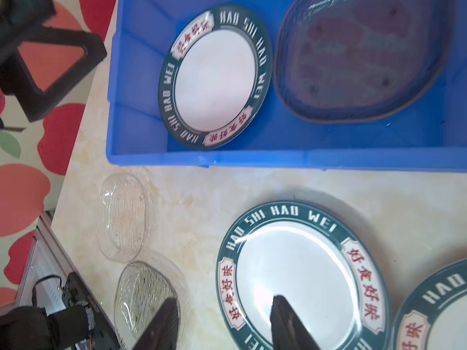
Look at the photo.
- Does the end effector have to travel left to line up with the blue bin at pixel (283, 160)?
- no
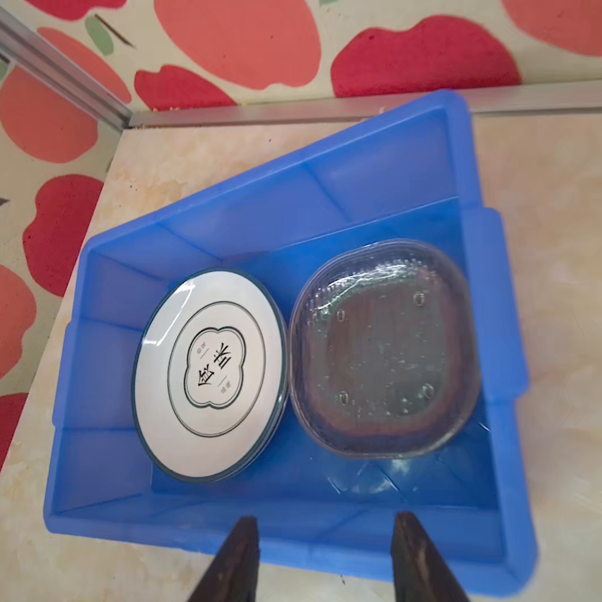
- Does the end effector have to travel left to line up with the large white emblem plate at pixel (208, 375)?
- yes
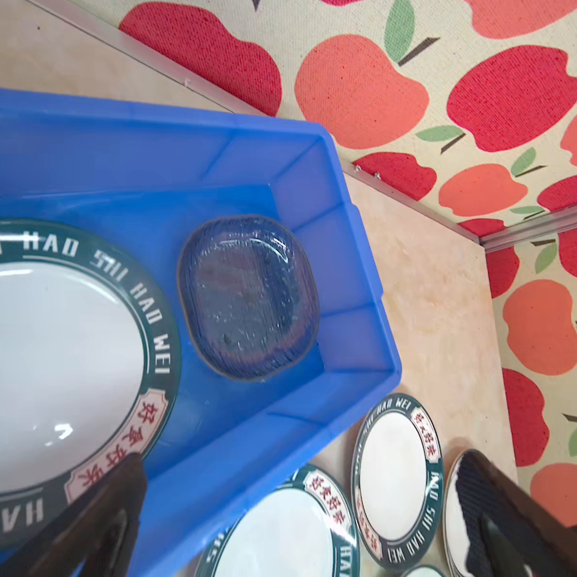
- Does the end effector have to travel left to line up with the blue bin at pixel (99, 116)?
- yes
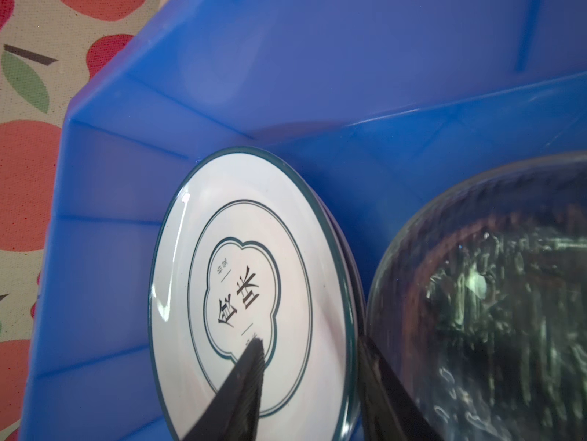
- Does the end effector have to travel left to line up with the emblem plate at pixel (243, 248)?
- yes
